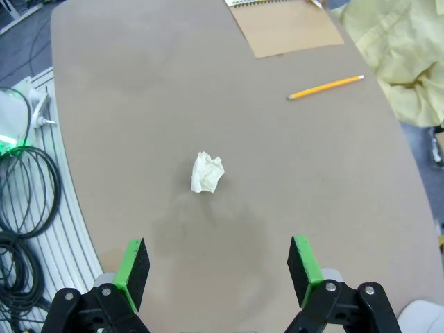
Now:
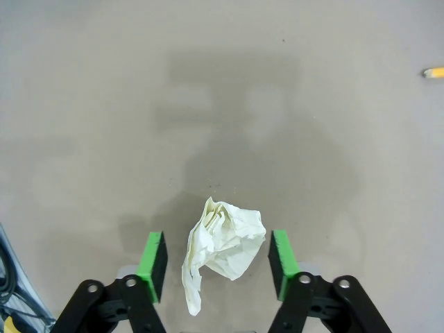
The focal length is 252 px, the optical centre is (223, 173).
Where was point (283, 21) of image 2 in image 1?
[221, 91]
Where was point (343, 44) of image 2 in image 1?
[246, 95]
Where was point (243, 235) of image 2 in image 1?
[213, 163]
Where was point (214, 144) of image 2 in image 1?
[199, 138]
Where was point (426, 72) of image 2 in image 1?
[289, 96]
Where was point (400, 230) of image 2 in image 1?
[296, 170]
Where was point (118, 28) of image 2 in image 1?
[157, 97]
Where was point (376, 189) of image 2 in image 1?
[273, 150]
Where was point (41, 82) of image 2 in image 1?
[118, 118]
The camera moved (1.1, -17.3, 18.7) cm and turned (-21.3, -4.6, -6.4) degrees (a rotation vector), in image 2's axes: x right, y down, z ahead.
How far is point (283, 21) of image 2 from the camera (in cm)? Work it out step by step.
In image 1: (221, 91)
Lens distortion: too large to triangulate
Depth by eye: about 13.2 cm
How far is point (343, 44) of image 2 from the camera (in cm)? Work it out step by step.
In image 1: (246, 95)
Lens distortion: too large to triangulate
Depth by eye: about 13.3 cm
